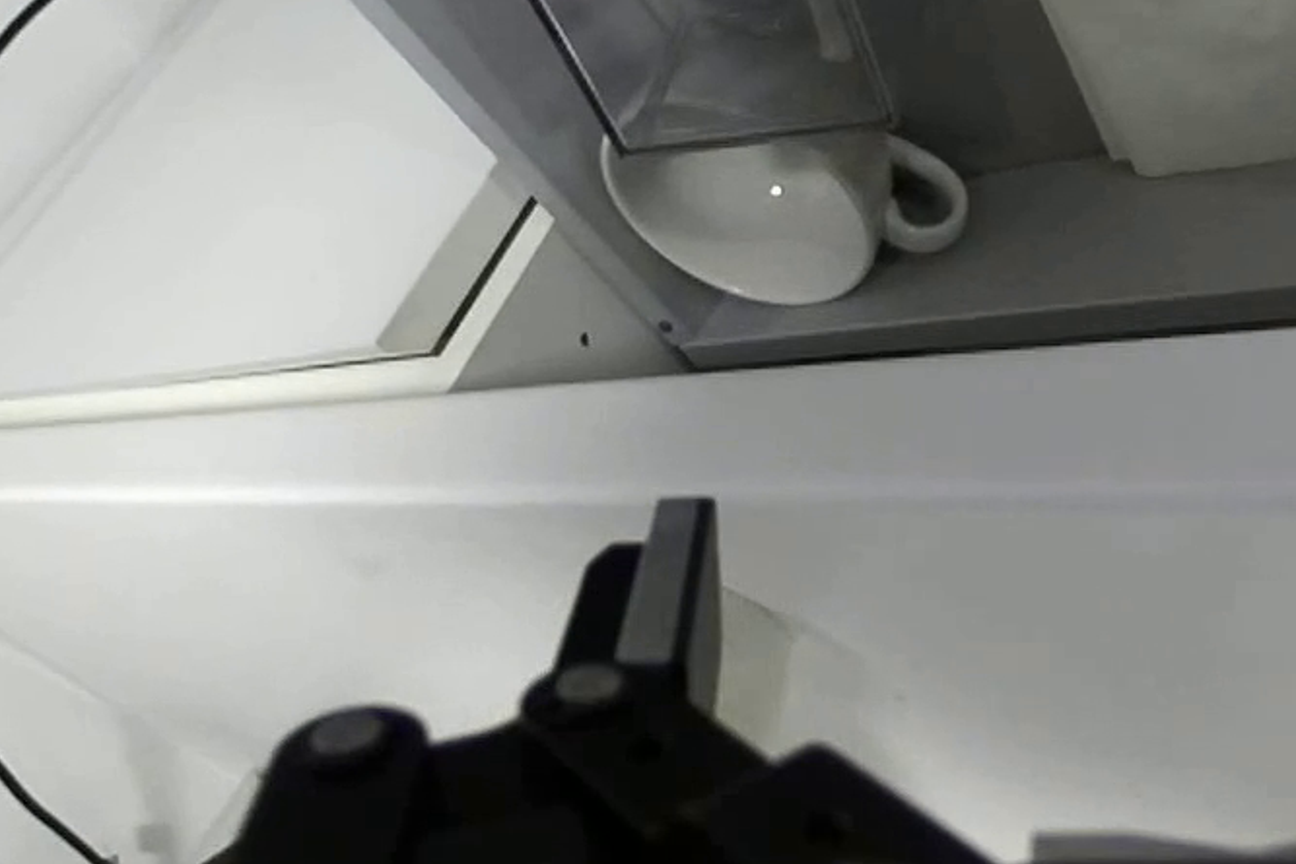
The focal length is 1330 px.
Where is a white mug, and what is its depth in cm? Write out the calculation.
Position in the image: (766, 216)
Endpoints: (637, 227), (967, 210)
Size in the image = sqrt((967 - 637)^2 + (227 - 210)^2) = 330 px
Physical size: about 11.8 cm
Distance = focal length * physical size / size in the image = 1330 * 11.8 / 330 = 47.6 cm
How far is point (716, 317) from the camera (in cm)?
49.8
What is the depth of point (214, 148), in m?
0.724
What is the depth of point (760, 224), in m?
0.474
